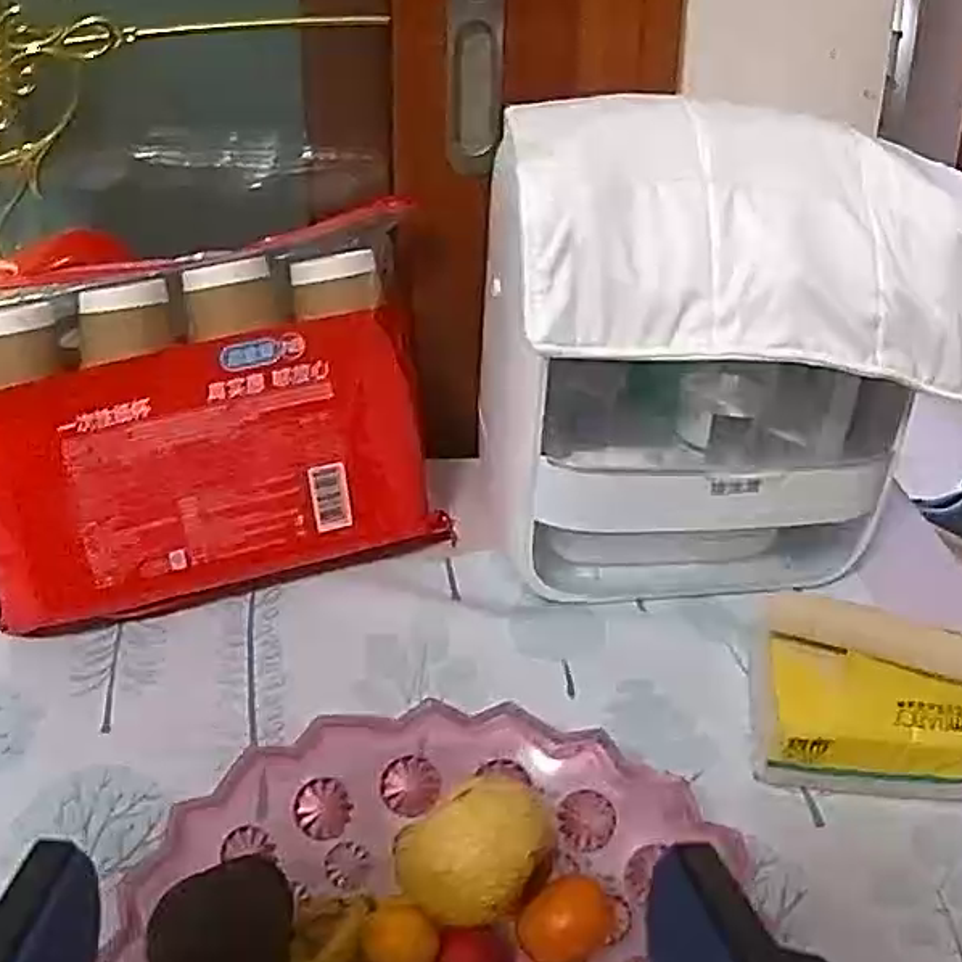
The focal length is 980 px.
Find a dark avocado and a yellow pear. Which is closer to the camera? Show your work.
Dark avocado: pixel (217, 933), depth ≈ 35.3 cm
Yellow pear: pixel (475, 850), depth ≈ 39.0 cm
Depths: 35.3 < 39.0
Answer: dark avocado
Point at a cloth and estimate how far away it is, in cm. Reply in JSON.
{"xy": [724, 359], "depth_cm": 46.4}
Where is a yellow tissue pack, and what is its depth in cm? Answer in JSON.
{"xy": [877, 721], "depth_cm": 47.1}
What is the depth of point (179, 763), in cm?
52.9
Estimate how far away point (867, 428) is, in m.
0.543
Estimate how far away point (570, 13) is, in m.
0.545
